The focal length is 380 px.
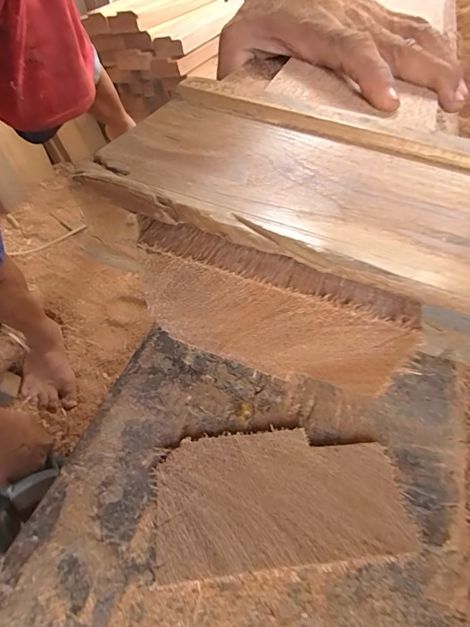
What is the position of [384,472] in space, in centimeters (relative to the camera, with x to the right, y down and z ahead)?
(6.9, 7.3, 17.2)

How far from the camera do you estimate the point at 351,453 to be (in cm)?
17.7

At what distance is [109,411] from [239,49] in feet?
0.871

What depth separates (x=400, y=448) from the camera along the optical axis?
0.604 ft

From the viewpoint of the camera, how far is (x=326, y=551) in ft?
0.492

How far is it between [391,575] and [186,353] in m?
0.136

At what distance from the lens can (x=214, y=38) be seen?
116.3 cm

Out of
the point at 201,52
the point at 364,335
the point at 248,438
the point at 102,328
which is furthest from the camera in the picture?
the point at 201,52

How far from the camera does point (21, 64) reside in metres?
0.532

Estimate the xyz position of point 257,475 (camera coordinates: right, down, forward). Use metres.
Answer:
(0.010, 0.072, 0.167)

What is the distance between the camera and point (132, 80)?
132.6 cm

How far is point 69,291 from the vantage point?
0.982 metres

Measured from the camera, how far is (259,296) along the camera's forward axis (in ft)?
0.450

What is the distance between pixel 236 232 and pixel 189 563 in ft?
0.414

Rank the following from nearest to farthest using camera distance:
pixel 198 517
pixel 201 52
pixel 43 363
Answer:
pixel 198 517, pixel 43 363, pixel 201 52

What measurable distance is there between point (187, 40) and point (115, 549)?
1354mm

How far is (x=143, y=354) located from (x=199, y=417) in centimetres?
4.9

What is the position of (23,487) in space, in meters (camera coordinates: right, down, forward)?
(-0.292, 0.239, 0.518)

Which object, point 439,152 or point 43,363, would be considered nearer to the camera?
point 439,152

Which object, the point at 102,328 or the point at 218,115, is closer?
the point at 218,115

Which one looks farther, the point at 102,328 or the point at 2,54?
the point at 102,328

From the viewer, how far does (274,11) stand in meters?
0.261

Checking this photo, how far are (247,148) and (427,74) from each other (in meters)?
0.147
